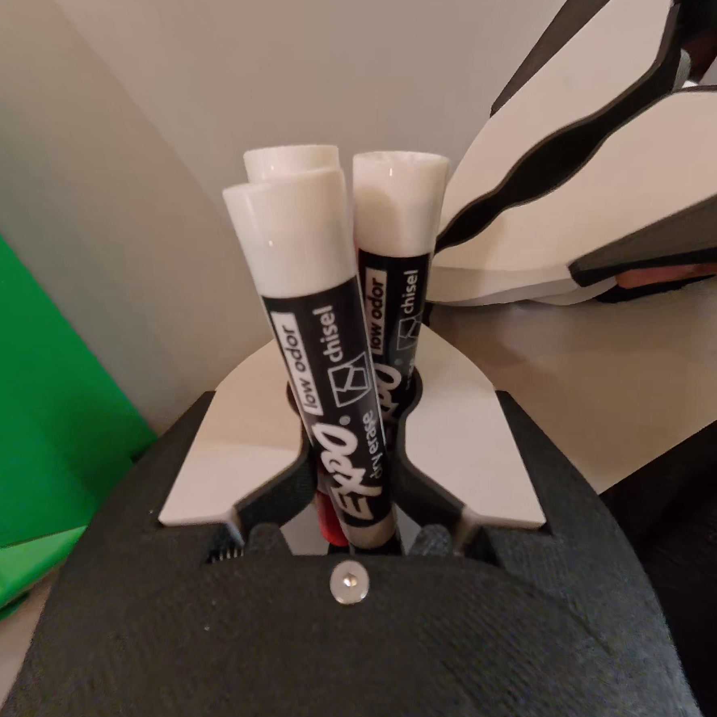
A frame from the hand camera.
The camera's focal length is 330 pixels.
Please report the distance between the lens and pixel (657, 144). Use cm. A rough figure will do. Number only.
7
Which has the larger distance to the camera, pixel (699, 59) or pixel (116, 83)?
pixel (116, 83)
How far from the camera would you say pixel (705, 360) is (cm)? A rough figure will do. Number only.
15
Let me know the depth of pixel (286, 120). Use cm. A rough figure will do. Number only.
15
